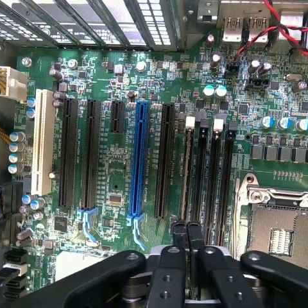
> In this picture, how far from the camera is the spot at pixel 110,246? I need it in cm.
I'd say 22 centimeters.
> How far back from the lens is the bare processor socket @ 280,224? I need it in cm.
I'd estimate 19 centimeters.
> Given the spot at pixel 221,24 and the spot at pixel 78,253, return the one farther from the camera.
The more distant is the spot at pixel 78,253.
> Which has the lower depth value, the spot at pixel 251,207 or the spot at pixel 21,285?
the spot at pixel 251,207
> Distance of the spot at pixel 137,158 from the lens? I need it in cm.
It's 20 centimeters away.
